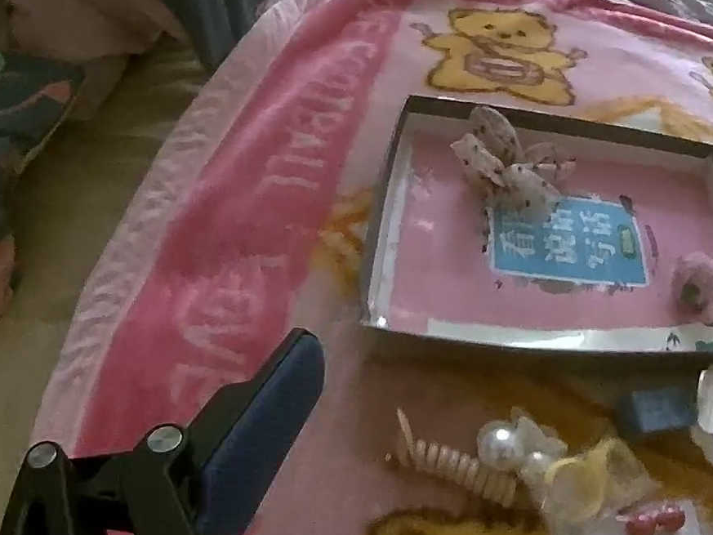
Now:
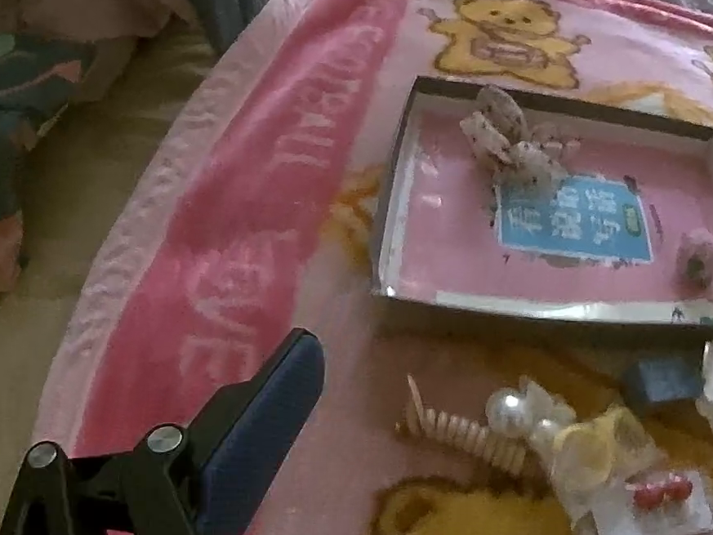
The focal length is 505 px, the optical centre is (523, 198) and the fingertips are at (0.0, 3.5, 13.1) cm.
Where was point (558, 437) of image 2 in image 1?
[549, 470]
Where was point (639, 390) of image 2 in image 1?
[632, 420]
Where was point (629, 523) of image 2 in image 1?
out of view
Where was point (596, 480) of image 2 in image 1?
[588, 512]
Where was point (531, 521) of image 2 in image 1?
out of view
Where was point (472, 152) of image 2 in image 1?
[464, 174]
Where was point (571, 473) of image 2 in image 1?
[562, 506]
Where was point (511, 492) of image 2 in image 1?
[503, 523]
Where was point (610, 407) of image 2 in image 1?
[602, 439]
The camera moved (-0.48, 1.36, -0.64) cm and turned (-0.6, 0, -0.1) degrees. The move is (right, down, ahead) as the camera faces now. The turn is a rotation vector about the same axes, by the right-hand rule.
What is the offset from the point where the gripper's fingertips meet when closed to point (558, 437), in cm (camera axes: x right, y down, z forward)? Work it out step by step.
Same point in image 1: (549, 470)
Lens distortion: too large to triangulate
Estimated depth ≈ 23.1 cm
Right of the camera ≈ 1.7 cm
Down from the camera ≈ 11.9 cm
Offset = (right, down, depth) − fingertips = (1.7, 11.9, 23.1) − (0.0, 3.5, 13.1) = (1.7, 8.4, 10.0) cm
Between the fingers? no
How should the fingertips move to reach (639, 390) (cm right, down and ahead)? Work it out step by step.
Same point in image 1: (632, 420)
Lens distortion: too large to triangulate
Estimated depth ≈ 27.5 cm
Right of the camera ≈ 6.8 cm
Down from the camera ≈ 11.3 cm
Offset = (right, down, depth) − fingertips = (6.8, 11.3, 27.5) − (0.0, 3.5, 13.1) = (6.8, 7.8, 14.4) cm
Between the fingers? no
